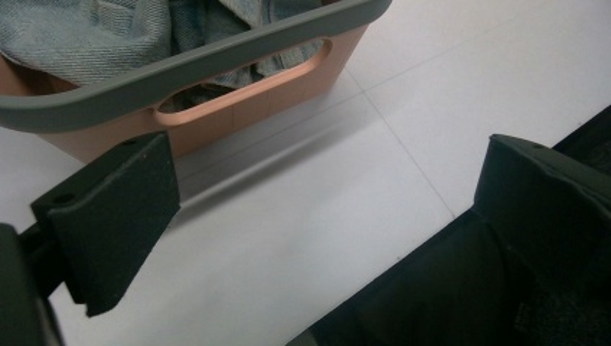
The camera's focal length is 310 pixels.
Q: In this picture, how far from the camera is pixel (42, 82)? Tell me briefly.
A: In this image, the depth of pixel (42, 82) is roughly 16.8 centimeters.
Q: Pixel (319, 253) and pixel (548, 245): which of them is farther from the lens? Tell me briefly.
A: Out of pixel (319, 253) and pixel (548, 245), the one further from the camera is pixel (319, 253).
Q: Under 7.3 centimeters from the camera, the cloth located at (78, 36)?
A: No.
Q: Camera-wise, pixel (322, 68) or pixel (79, 101), which is closer? Tell me briefly.
A: Between pixel (322, 68) and pixel (79, 101), the lens is nearest to pixel (79, 101).
Q: Say the depth of pixel (16, 221). Tell me briefly.
A: In this image, the depth of pixel (16, 221) is roughly 16.1 centimeters.
Q: i need the depth for pixel (100, 307)
Tell me briefly.
A: Pixel (100, 307) has a depth from the camera of 6.3 centimeters.
